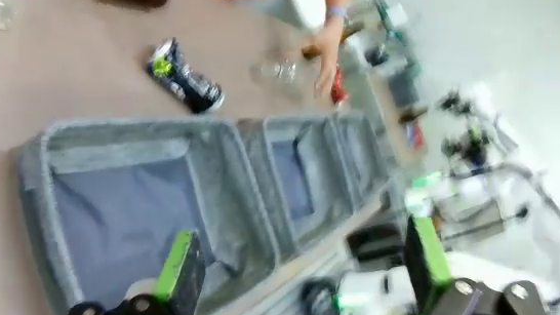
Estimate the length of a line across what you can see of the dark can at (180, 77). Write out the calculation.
Real span ≈ 12.4 cm
Edges: (155, 50), (212, 110)
Apparent span = √((212 − 155)² + (110 − 50)²) = 83 px
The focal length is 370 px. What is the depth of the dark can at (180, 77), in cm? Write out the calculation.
Depth = focal length × real span / apparent span = 370 × 12.4 / 83 = 55.3 cm
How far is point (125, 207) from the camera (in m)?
0.416
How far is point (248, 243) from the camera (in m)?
0.503
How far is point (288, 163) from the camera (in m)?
0.747
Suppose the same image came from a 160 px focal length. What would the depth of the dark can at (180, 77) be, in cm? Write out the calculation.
Depth = focal length × real span / apparent span = 160 × 12.4 / 83 = 23.9 cm
